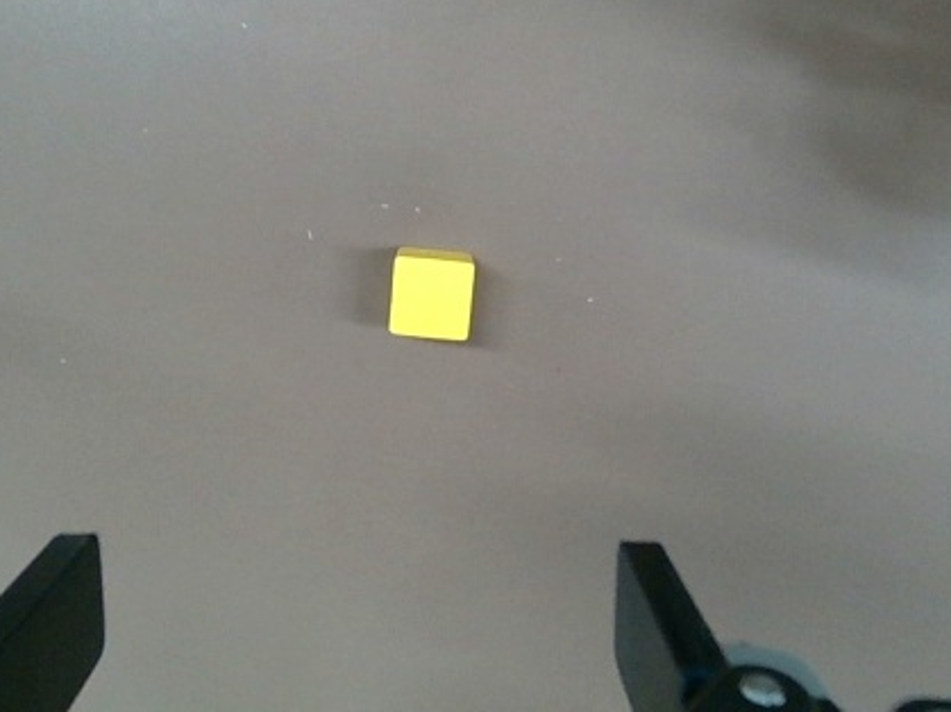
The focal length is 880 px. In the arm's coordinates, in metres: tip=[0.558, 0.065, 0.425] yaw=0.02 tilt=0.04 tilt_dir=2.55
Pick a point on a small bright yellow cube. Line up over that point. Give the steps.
Small bright yellow cube: at (432, 295)
Where the gripper would land: (420, 282)
Gap right in the image ≈ 0.007 m
Gap up in the image ≈ -0.008 m
Image right, in the arm's axes = (cos(yaw), sin(yaw)) = (cos(0.02), sin(0.02)) = (1.000, 0.020)
Image up, in the arm's axes = (-sin(yaw), cos(yaw)) = (-0.020, 1.000)
Move = gap right × image right + gap up × image up = 0.007 × (1.000, 0.020) + (-0.008) × (-0.020, 1.000) = (0.007, -0.008) m
Goal = tip + move = (0.558, 0.065) + (0.007, -0.008) = (0.565, 0.057) m
Distance to move = √(0.007² + (-0.008)²) = 0.011 m
Lined up to begin with (within 0.02 m)? 0.011 < 0.02, so yes
